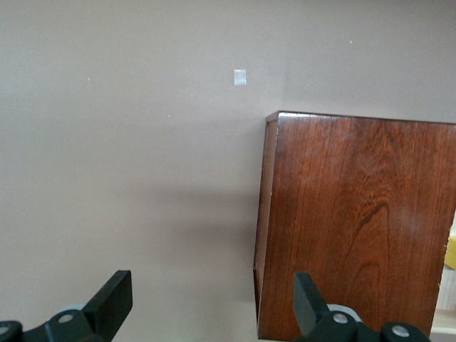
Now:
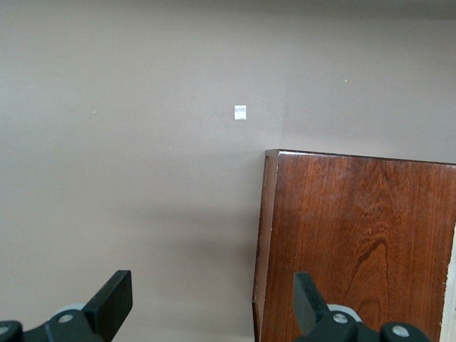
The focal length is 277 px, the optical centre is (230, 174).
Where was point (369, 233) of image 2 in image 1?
[371, 196]
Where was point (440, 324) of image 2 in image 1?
[439, 285]
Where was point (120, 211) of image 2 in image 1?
[120, 181]
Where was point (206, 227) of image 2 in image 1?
[206, 196]
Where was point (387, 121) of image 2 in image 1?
[394, 85]
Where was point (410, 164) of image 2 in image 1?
[415, 124]
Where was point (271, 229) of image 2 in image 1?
[271, 193]
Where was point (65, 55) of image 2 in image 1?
[55, 18]
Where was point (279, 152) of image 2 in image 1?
[279, 114]
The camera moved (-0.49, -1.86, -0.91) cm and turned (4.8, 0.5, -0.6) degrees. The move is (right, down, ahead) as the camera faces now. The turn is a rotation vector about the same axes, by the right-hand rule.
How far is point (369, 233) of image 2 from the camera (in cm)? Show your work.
In image 1: (371, 196)
Lens distortion: small
With the camera's turn undone = (371, 196) rotated by (-4.8, -0.5, 0.6) degrees = (369, 221)
Shift in y = 221 - 233 = -12 px
Pixels from centre = 221 - 174 = 47 px
Depth = (focal length × move down - pixels from centre × move ahead) / shift = (277 × (-1.86) - 47 × (-0.91)) / (-12) = (-515.22 - (-42.77)) / (-12) = -472.45 / (-12) = 39.4 cm
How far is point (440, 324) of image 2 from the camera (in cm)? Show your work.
In image 1: (439, 285)
Lens distortion: small
With the camera's turn undone = (439, 285) rotated by (-4.8, -0.5, 0.6) degrees = (442, 314)
Shift in y = 314 - 324 = -10 px
Pixels from centre = 314 - 174 = 140 px
Depth = (focal length × move down - pixels from centre × move ahead) / shift = (277 × (-1.86) - 140 × (-0.91)) / (-10) = (-515.22 - (-127.4)) / (-10) = -387.82 / (-10) = 38.8 cm
